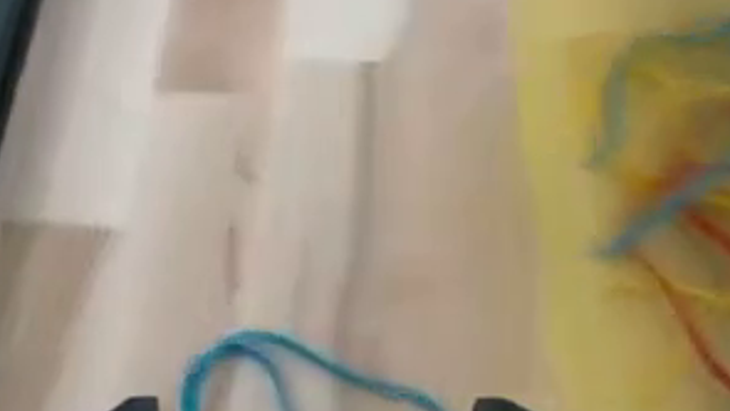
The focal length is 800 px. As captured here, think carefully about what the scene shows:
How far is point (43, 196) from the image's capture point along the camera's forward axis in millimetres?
268

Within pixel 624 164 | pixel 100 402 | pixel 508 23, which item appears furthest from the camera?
pixel 508 23

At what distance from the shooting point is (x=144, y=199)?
26.7 centimetres

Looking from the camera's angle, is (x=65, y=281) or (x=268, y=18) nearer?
(x=65, y=281)

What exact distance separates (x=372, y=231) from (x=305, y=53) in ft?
0.24

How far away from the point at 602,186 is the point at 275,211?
102 millimetres

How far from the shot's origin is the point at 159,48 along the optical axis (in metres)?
0.30

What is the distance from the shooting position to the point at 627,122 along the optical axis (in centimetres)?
27.2

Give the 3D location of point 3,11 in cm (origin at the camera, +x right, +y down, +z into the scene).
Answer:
(-13.8, -7.4, 29.7)

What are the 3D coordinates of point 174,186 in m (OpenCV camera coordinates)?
(-0.065, -0.006, 0.269)

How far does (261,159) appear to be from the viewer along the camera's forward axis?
273mm

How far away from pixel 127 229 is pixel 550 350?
0.14m

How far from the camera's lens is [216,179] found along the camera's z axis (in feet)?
0.89

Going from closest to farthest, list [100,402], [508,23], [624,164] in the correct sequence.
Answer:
[100,402] → [624,164] → [508,23]

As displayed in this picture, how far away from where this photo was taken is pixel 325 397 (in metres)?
0.23

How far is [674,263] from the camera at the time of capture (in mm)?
248

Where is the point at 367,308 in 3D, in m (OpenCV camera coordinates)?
(0.000, 0.032, 0.247)

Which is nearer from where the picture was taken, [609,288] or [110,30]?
[609,288]

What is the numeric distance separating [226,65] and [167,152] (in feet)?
0.13

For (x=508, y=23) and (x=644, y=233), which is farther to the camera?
(x=508, y=23)

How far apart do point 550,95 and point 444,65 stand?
0.04m

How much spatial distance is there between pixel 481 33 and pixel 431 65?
0.02 meters

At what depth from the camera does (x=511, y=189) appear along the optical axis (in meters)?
0.26
